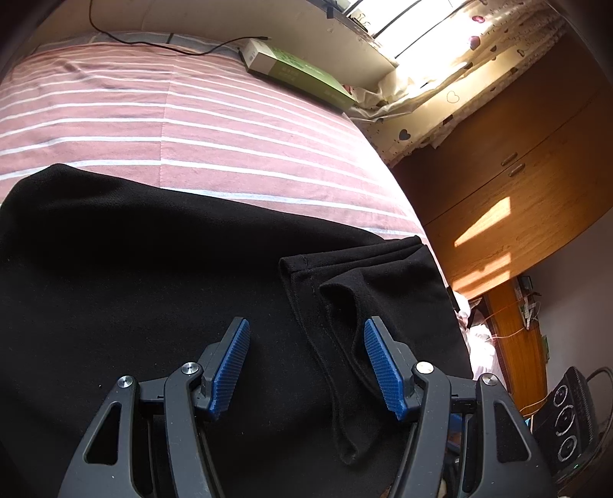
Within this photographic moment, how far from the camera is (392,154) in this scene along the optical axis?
0.862 metres

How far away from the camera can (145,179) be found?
0.425ft

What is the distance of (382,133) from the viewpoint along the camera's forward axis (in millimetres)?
798

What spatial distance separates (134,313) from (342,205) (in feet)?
0.732

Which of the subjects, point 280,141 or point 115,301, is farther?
point 280,141

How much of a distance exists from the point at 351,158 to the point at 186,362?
343 millimetres

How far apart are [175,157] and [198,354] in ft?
0.476

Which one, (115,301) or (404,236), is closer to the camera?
(115,301)

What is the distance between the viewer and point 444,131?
790mm

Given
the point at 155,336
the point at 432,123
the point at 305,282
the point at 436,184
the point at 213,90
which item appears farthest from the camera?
the point at 436,184

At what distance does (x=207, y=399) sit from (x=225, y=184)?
15.4 centimetres

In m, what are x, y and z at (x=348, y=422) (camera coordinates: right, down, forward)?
(0.027, 0.104, 0.123)

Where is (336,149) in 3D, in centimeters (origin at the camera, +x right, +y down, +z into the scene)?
(4.5, -16.5, 32.2)

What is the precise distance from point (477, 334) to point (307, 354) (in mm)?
1262

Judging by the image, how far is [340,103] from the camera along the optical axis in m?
0.423

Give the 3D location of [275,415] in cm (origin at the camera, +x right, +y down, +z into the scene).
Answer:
(-1.7, 8.4, 10.8)

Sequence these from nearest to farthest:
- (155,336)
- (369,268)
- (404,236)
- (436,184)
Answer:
(155,336)
(369,268)
(404,236)
(436,184)

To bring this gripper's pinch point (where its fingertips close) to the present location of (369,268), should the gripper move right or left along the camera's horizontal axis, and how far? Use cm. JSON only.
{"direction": "right", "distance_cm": 5.1}

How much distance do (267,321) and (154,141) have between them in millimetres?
168

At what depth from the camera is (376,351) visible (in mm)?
102

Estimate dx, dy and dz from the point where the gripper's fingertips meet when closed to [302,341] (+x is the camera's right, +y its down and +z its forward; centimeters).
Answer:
(-0.2, 1.6, 1.2)

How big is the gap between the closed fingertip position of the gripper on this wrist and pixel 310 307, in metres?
0.022

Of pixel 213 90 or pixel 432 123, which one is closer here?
pixel 213 90

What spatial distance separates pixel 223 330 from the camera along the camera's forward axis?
120 mm

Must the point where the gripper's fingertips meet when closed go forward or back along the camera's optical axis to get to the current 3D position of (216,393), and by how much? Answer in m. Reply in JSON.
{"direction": "back", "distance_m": 0.063}

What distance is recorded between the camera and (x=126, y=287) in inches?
3.74

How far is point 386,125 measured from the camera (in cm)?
77.1
